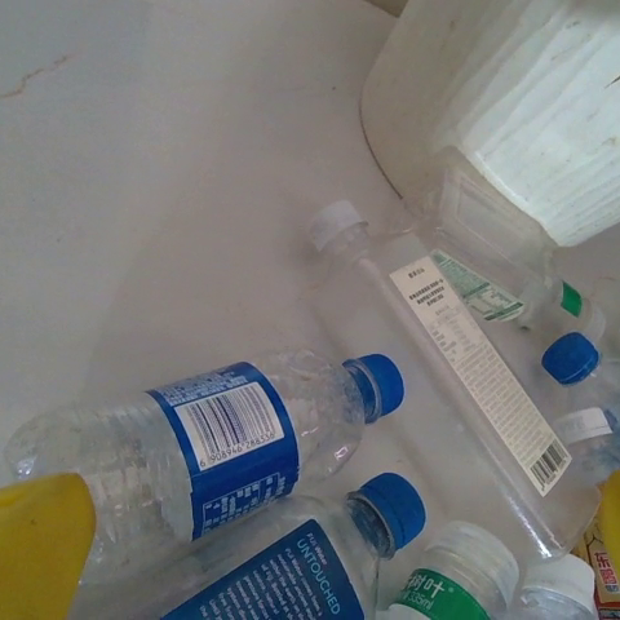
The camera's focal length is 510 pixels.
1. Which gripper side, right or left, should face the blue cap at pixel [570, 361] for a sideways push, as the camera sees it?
Right
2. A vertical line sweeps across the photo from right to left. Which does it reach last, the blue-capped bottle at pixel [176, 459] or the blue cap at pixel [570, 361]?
The blue-capped bottle
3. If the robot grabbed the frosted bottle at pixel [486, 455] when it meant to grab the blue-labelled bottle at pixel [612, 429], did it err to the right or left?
Left
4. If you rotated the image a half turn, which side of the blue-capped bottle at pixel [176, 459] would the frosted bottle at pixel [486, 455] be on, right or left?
Left
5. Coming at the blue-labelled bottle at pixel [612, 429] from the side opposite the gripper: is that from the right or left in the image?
Right
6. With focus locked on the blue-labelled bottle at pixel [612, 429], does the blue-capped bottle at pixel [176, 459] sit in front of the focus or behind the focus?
In front of the focus
